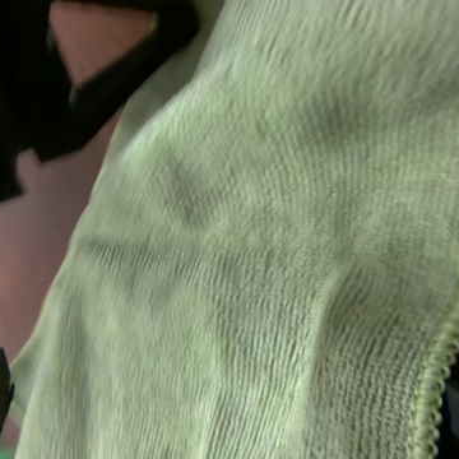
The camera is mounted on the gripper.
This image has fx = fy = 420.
How much does the wrist need to advance for the fingertips to be even with the cloth at [276, 282]?
Answer:
Approximately 3.6 cm.
In the left-right direction, how far is the cloth at [276, 282] from the fingers?
Answer:
Roughly 2.3 cm to the right for the cloth at [276, 282].
How far should the fingers shift up or down, in the wrist frame, to be in line with the cloth at [276, 282]?
Answer:
0.4 cm up in the wrist view.
